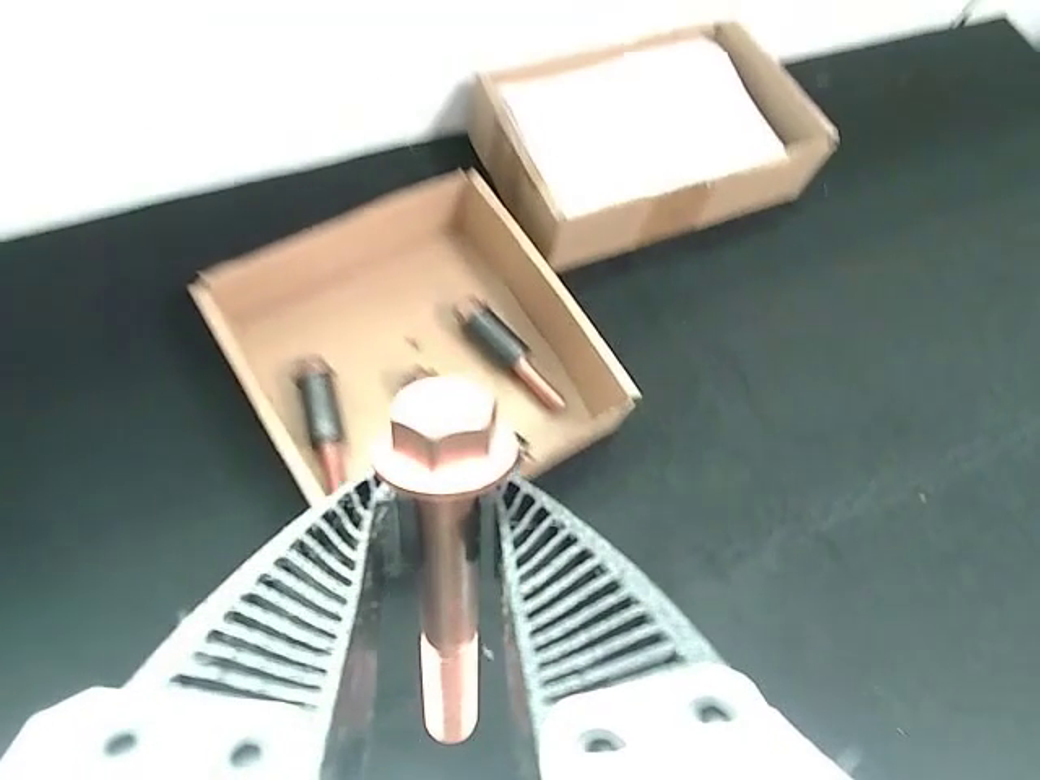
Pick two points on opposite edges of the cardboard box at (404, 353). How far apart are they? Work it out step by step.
Real size: about 17.6 cm
Edges: (267, 430), (552, 272)
Apparent size = sqrt((552 - 267)^2 + (430 - 272)^2) = 326 px
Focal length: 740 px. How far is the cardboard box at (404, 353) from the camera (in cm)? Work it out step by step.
Distance from the camera = focal length * real size / apparent size = 740 * 17.6 / 326 = 40.0 cm
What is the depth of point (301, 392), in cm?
39.5
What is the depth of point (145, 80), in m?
0.391
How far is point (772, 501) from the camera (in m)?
0.411
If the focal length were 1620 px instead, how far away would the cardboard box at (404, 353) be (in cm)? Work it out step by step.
Distance from the camera = focal length * real size / apparent size = 1620 * 17.6 / 326 = 87.5 cm
